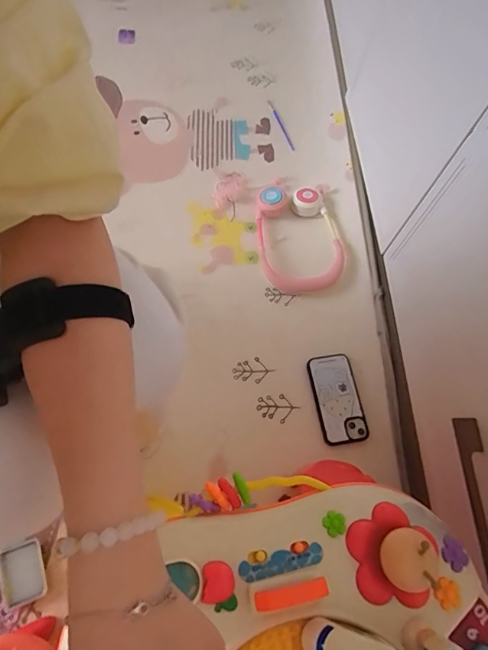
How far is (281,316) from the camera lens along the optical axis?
0.783 meters

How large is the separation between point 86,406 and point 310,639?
257 mm

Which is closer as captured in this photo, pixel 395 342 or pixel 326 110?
pixel 395 342

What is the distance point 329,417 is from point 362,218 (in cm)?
40.5

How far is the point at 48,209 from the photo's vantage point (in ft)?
0.747

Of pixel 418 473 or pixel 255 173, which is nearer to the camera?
pixel 418 473

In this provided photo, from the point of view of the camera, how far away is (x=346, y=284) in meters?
0.794

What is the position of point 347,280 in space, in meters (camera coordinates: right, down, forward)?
(0.194, -0.084, 0.796)

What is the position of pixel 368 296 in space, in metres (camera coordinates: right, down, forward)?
(0.229, -0.053, 0.781)

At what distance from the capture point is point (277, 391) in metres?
0.717

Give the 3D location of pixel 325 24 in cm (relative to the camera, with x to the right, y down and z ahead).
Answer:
(21.6, -79.8, 112.5)

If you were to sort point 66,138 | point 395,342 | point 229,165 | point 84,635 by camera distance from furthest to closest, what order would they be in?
point 229,165 > point 395,342 > point 66,138 > point 84,635

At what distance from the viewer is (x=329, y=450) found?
678mm

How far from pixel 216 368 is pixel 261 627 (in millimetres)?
437

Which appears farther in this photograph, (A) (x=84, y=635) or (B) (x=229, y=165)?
(B) (x=229, y=165)

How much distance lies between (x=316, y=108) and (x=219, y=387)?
0.747 m

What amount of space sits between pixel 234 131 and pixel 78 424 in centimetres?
88.6

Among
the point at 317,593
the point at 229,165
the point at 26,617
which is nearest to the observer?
the point at 317,593

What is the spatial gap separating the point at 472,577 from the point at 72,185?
0.428 m

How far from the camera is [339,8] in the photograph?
3.578ft

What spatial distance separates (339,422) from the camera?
0.696 metres

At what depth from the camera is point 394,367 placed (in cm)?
70.9

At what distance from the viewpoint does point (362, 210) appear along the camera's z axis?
851 millimetres
